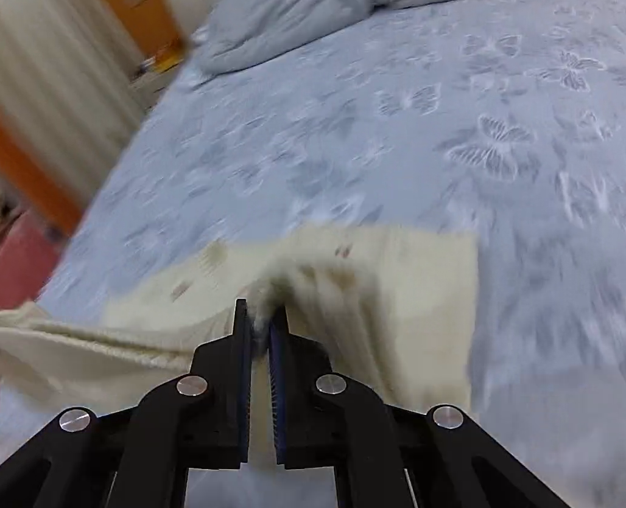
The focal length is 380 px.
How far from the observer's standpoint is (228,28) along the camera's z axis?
1.204m

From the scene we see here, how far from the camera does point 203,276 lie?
0.537m

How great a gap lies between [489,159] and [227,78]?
3.172 ft

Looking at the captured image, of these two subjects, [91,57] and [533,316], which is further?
[91,57]

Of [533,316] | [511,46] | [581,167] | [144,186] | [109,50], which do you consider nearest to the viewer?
[533,316]

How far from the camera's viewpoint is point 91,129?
162.9cm

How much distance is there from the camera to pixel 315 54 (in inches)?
38.28

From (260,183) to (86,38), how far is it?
1.879 meters

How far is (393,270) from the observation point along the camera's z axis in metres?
0.408

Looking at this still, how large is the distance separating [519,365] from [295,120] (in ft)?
2.085

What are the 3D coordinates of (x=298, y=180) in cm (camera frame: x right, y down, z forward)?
(-2.4, -12.2, 61.8)

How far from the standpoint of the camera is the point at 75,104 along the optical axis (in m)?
1.542

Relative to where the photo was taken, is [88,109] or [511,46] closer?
[511,46]

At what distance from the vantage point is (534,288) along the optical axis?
342 mm

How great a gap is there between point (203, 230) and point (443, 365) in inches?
18.33

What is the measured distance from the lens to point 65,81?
1.483 metres

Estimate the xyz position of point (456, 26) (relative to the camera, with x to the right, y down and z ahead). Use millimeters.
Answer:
(378, -545, 765)
